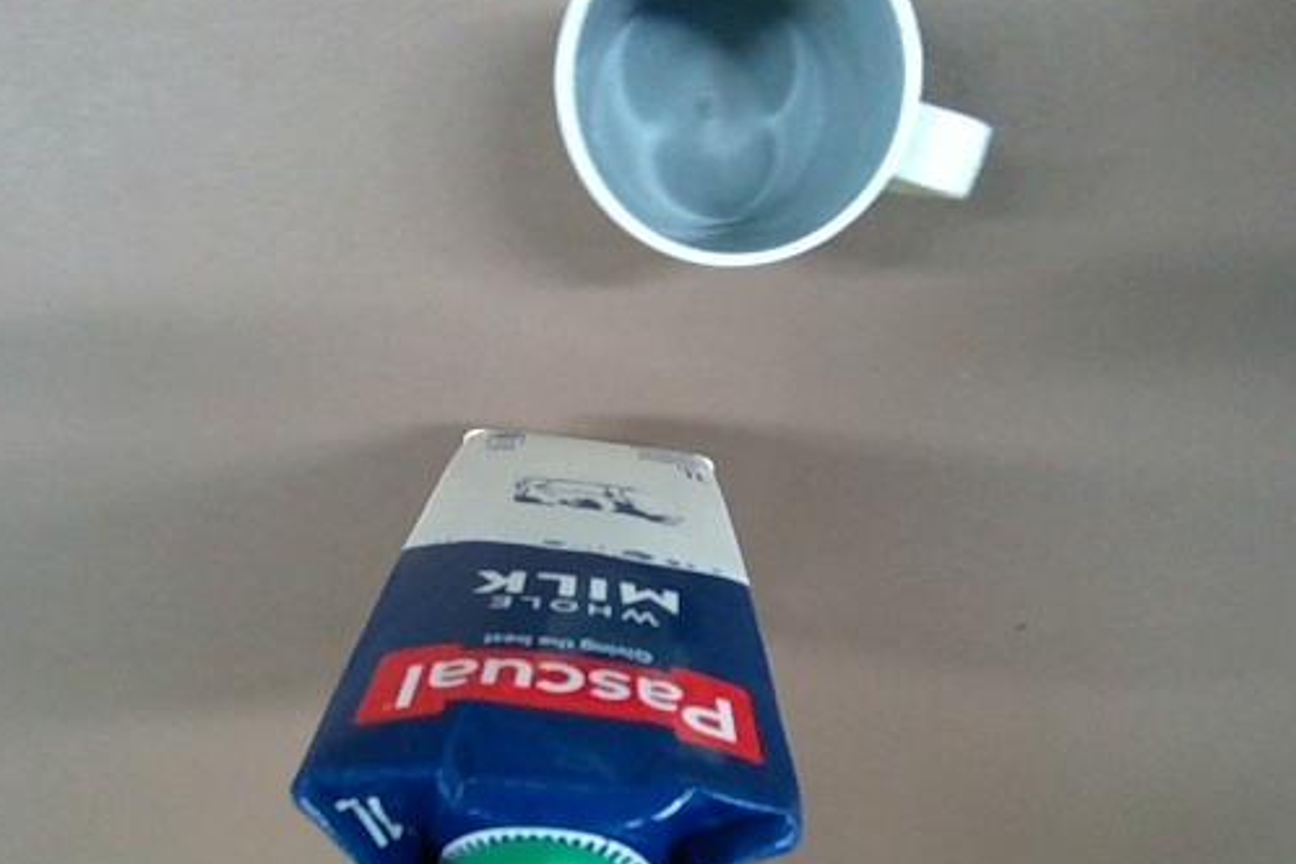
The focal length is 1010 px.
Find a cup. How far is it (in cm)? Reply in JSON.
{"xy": [740, 55], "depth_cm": 31.0}
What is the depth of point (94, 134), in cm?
32.6
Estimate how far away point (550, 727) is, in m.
0.137
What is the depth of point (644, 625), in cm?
16.6
